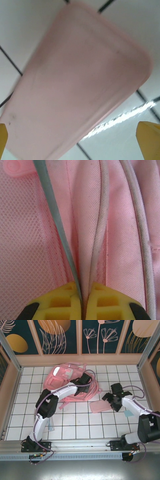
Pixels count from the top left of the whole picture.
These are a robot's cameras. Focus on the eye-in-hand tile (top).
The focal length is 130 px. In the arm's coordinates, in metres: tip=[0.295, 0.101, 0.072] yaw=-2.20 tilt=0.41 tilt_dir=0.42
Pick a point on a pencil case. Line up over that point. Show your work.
Pencil case: at (75, 83)
Spot straight below the gripper: (89, 98)
Gap right in the picture ≈ -0.016 m
Gap up in the picture ≈ 0.015 m
Picture right, in the arm's axes = (cos(yaw), sin(yaw)) = (cos(-2.20), sin(-2.20)) = (-0.589, -0.808)
Picture up, in the arm's axes = (-sin(yaw), cos(yaw)) = (0.808, -0.589)
Move = gap right × picture right + gap up × picture up = -0.016 × (-0.589, -0.808) + 0.015 × (0.808, -0.589) = (0.022, 0.004) m
Target = tip + move = (0.295, 0.101) + (0.022, 0.004) = (0.317, 0.105) m
Length of the move = √(0.022² + 0.004²) = 0.022 m
Lined up to begin with (within 0.02 m)? 0.022 ≥ 0.02, so no
